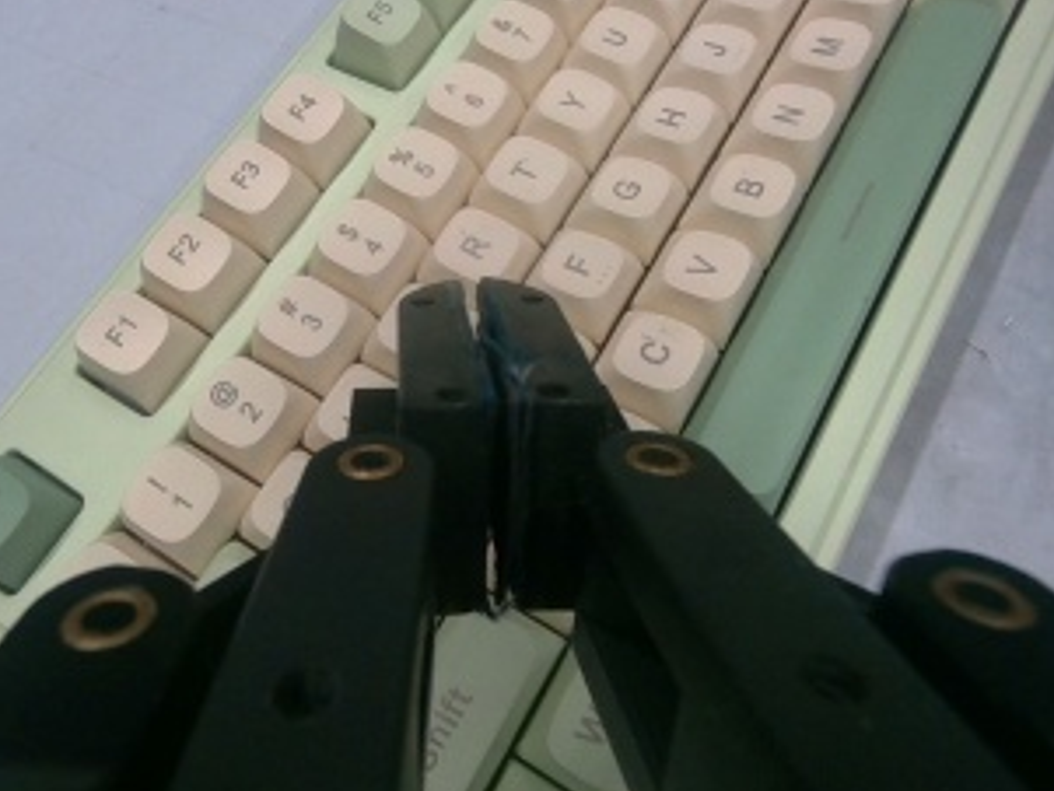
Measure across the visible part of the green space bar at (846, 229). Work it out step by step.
Real size ≈ 1.7 cm
Opposite edges: (804, 209), (895, 254)
Size in pixels = √((895 - 804)² + (254 - 209)²) = 102 px
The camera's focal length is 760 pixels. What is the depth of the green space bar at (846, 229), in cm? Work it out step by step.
Depth = focal length × real size / size in pixels = 760 × 1.7 / 102 = 12.7 cm
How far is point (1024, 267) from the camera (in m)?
0.15
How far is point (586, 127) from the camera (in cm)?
14.7
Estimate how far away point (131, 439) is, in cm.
13.8
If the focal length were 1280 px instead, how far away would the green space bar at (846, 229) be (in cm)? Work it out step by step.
Depth = focal length × real size / size in pixels = 1280 × 1.7 / 102 = 21.3 cm
